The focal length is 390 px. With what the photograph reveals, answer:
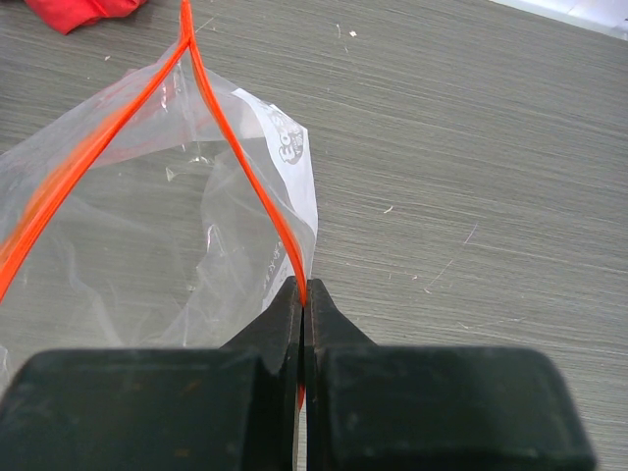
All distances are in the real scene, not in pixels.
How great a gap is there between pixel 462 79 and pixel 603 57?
0.217m

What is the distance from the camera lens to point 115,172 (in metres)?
0.351

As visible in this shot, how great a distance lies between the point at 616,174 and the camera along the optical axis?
17.95 inches

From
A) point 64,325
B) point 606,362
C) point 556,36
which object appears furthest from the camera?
point 556,36

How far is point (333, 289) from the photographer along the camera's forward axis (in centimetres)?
36.2

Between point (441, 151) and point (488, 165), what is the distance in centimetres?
5.7

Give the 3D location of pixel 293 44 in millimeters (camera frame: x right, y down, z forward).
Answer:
(-16, -213, 418)

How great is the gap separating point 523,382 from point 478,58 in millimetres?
519

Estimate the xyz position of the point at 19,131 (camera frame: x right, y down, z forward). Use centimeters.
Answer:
(-26.2, -9.8, 34.5)

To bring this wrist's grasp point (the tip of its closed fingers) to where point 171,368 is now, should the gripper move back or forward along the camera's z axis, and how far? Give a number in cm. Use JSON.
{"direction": "back", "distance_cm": 11.6}

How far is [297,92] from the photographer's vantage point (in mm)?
405

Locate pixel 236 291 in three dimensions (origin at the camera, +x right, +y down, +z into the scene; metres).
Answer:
(-0.064, 0.046, 0.344)

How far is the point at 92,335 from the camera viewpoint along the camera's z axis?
31.7cm

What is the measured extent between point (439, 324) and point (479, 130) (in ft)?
0.738

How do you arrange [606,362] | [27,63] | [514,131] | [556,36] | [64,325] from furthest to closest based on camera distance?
[556,36]
[514,131]
[606,362]
[27,63]
[64,325]

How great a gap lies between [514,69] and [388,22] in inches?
6.54

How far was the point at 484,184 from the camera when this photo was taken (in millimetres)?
419

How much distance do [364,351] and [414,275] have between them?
1.180ft

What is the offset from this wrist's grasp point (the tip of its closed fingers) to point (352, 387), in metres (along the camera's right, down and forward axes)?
(0.006, -0.005, -0.116)

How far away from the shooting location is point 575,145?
0.455 m

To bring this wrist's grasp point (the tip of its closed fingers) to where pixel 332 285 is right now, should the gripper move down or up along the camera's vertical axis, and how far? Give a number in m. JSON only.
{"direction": "down", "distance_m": 0.024}

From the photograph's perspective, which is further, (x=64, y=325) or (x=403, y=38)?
(x=403, y=38)

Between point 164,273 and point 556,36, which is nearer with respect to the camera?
point 164,273

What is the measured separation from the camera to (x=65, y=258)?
0.327 metres

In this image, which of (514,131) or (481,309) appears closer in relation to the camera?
(481,309)

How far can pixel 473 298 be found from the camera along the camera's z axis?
1.263ft

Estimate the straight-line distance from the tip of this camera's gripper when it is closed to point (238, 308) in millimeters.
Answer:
205
